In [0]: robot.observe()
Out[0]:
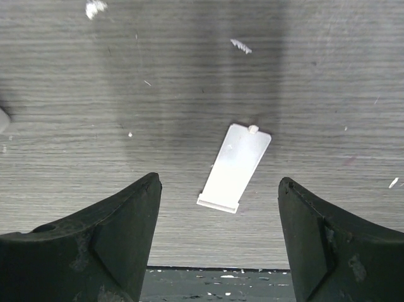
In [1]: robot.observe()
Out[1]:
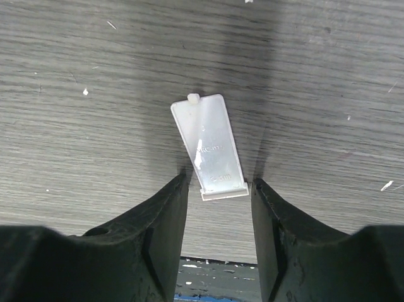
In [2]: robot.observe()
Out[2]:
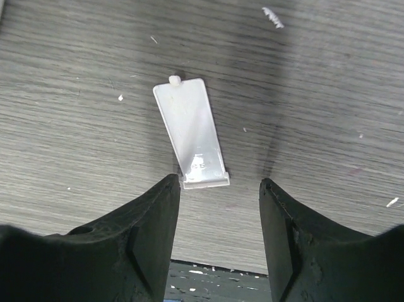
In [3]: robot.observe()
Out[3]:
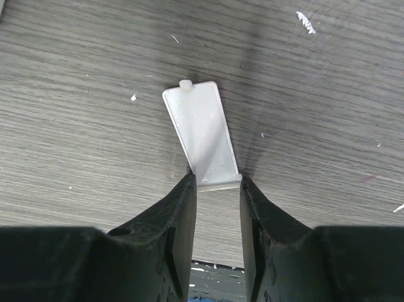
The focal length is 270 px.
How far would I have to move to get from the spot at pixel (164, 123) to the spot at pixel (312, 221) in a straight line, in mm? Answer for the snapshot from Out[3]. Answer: 110
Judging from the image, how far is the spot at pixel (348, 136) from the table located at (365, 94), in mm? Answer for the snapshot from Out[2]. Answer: 22
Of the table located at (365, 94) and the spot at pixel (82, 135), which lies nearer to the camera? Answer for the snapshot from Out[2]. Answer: table located at (365, 94)
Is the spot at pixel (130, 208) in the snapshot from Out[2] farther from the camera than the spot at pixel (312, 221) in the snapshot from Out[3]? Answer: No.
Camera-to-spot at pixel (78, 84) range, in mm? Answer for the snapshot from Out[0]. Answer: 141
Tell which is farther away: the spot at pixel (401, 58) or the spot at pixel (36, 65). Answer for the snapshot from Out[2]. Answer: spot at pixel (36, 65)
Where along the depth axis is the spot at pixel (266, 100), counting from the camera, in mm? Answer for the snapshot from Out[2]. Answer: 123
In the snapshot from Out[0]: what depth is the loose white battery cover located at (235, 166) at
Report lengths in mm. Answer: 161
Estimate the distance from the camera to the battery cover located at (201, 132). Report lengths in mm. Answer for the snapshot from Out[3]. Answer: 130
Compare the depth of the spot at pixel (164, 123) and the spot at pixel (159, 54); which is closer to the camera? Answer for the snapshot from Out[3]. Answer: spot at pixel (159, 54)
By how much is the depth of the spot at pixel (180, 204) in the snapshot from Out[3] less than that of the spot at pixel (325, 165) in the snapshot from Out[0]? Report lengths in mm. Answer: 54
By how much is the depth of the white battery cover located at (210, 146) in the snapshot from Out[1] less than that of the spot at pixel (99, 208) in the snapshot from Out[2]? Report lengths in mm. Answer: 49
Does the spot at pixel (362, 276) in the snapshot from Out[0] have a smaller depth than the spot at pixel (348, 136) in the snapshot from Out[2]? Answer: Yes.
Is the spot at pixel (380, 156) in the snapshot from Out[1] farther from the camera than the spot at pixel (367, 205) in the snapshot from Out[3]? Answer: No.
